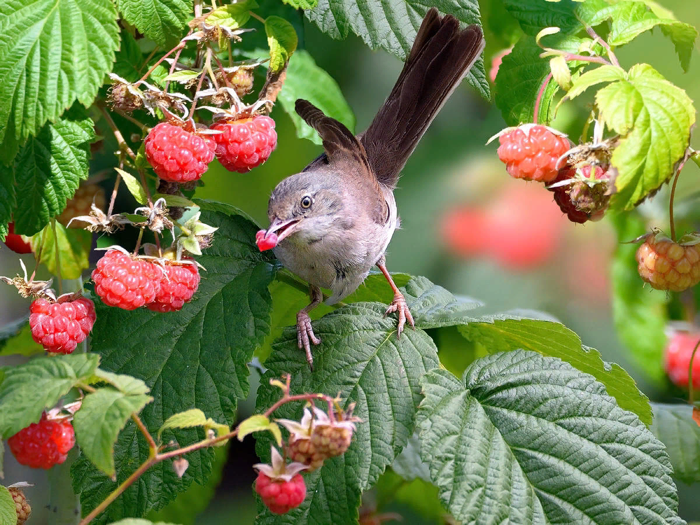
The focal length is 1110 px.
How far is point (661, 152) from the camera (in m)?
0.26
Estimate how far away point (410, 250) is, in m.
0.47
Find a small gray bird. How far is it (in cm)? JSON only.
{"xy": [363, 175], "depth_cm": 37.2}
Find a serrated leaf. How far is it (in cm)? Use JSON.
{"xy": [52, 169], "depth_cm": 26.9}
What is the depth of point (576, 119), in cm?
35.5
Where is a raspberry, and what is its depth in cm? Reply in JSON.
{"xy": [532, 151], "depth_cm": 27.8}
